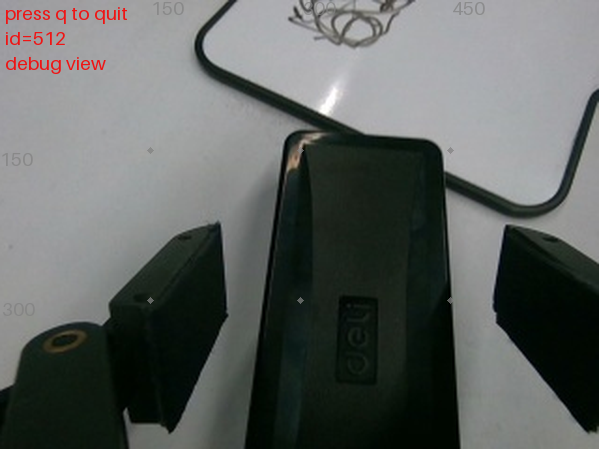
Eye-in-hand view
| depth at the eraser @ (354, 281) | 109 mm |
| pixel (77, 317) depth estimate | 138 mm |
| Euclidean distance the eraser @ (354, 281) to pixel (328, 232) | 16 mm |
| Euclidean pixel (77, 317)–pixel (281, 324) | 76 mm |
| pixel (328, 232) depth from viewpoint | 114 mm |
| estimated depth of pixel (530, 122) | 160 mm |
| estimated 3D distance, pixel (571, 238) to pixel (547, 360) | 85 mm |
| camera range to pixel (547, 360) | 77 mm |
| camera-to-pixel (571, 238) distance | 142 mm |
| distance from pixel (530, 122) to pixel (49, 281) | 190 mm |
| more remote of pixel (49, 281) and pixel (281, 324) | Pixel (49, 281) |
